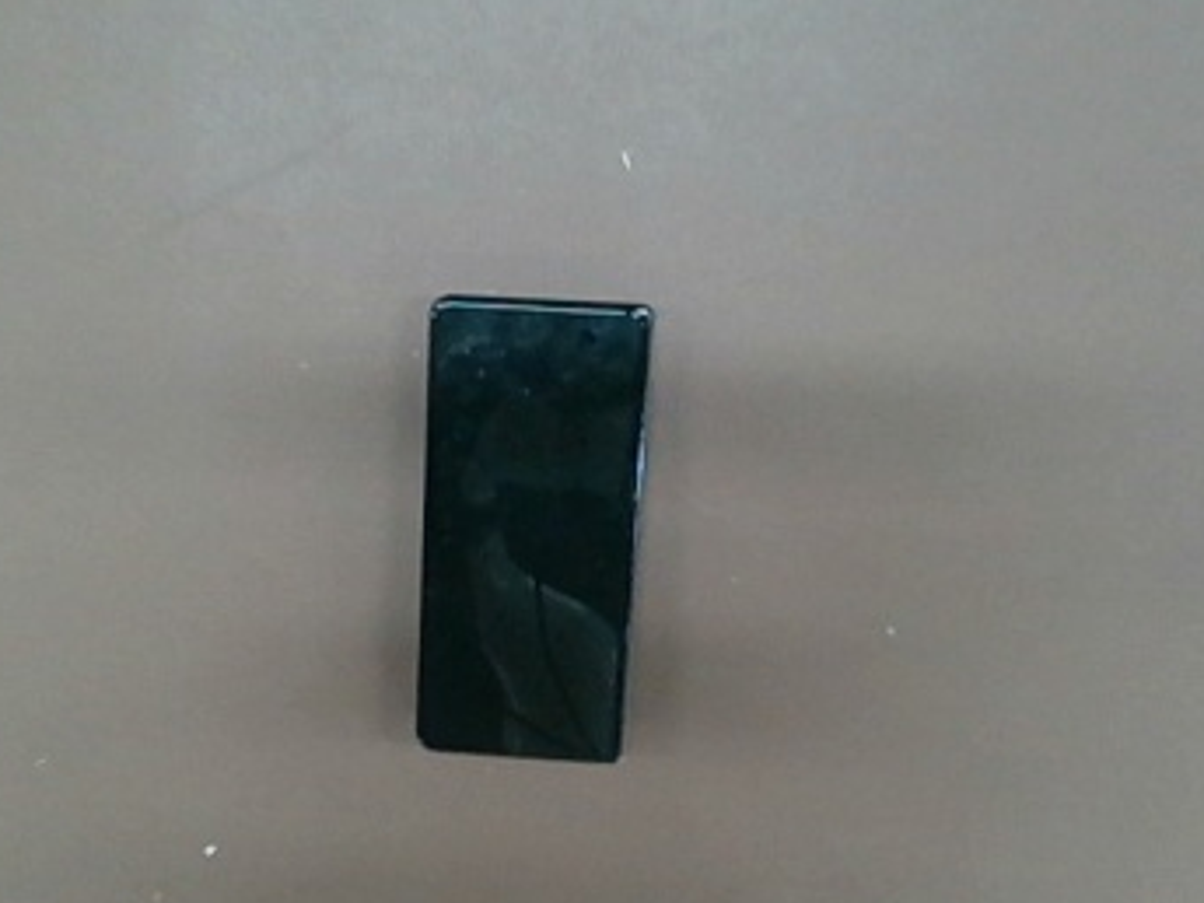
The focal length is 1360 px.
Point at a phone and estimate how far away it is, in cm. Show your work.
Location: (533, 379)
Edge pixels: (513, 755), (543, 301)
Apparent size = √((543 − 513)² + (755 − 301)²) = 455 px
Actual size ≈ 15.5 cm
Distance = focal length × actual size / apparent size = 1360 × 15.5 / 455 = 46.3 cm
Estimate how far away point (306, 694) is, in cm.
48.2
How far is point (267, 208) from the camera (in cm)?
43.6
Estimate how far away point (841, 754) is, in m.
0.479
